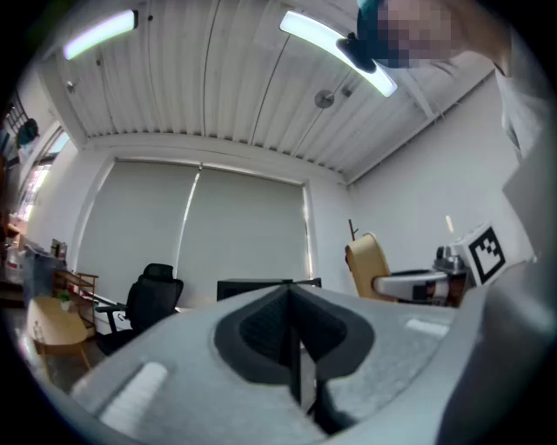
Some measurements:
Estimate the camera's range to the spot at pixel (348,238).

Somewhere near 206 cm.

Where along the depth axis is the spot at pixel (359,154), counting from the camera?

Estimated at 199 cm.

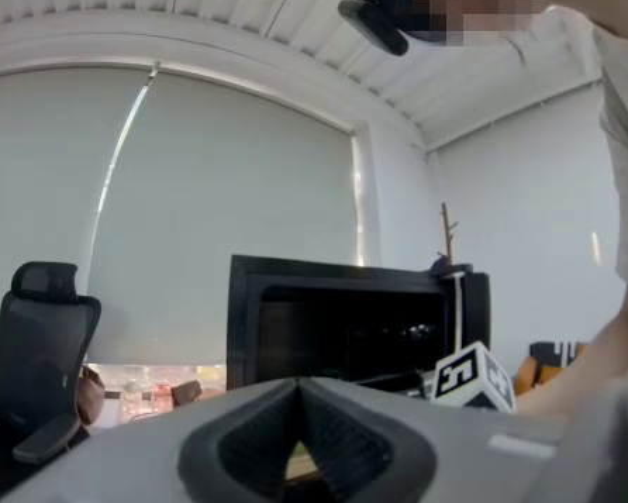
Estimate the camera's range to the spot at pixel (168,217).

Somewhere near 98 cm.

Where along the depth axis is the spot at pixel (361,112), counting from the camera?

Estimated at 176 cm.

